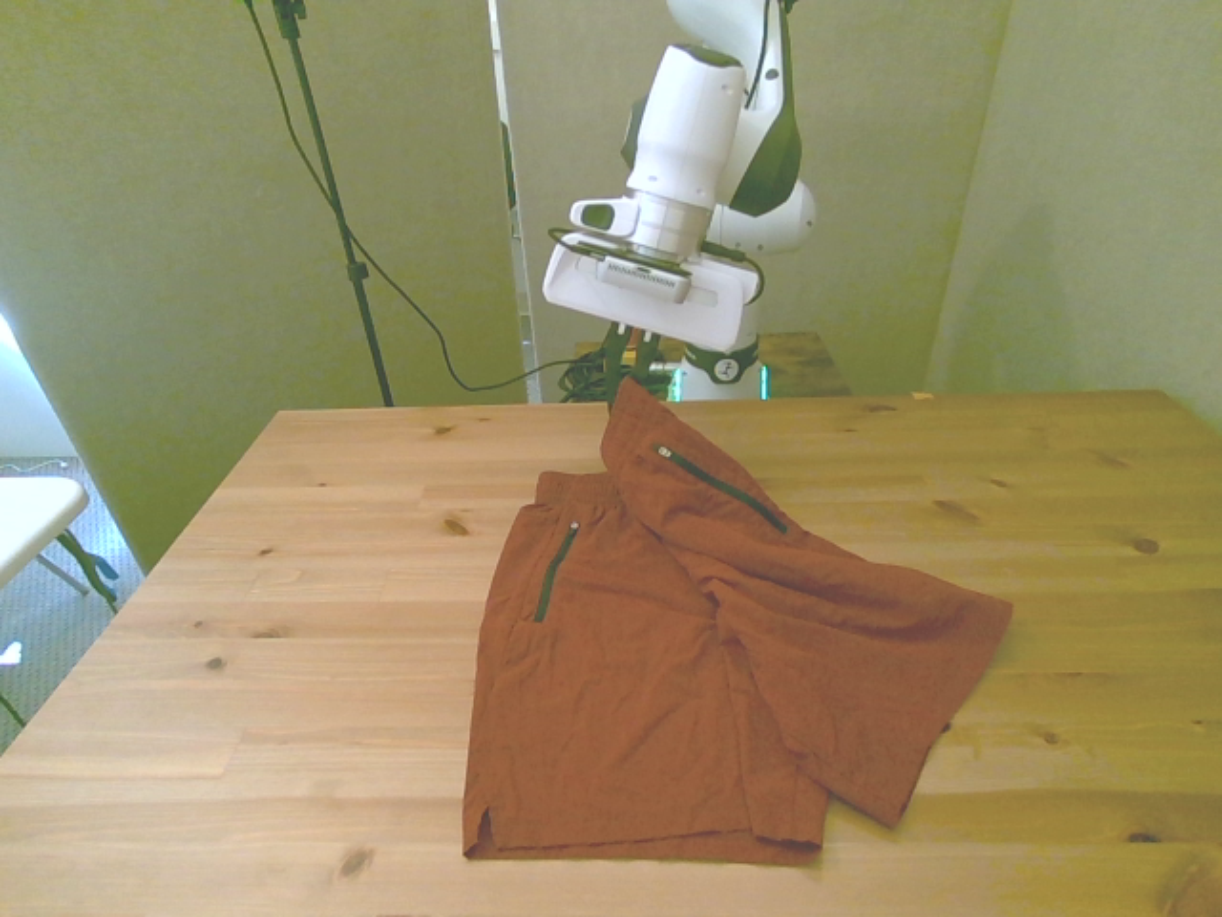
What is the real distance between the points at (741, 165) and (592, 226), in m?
0.17
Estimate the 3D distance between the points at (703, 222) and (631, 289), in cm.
9.4
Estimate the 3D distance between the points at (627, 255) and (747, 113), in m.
0.20
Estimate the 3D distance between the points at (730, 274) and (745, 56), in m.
0.29
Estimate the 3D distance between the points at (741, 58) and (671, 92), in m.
0.24
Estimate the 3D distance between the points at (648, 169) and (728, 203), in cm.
13.4
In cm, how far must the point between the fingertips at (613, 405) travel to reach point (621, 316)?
10.1
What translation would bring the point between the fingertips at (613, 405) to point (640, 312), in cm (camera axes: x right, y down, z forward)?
2.6, -8.9, -5.7
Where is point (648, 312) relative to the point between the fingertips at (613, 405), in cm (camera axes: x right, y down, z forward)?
3.4, -8.9, -5.8
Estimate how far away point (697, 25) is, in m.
0.84
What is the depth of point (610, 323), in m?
0.76
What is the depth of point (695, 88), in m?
0.65
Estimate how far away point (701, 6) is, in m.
0.82
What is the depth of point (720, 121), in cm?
66.4
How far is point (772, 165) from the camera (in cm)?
74.4
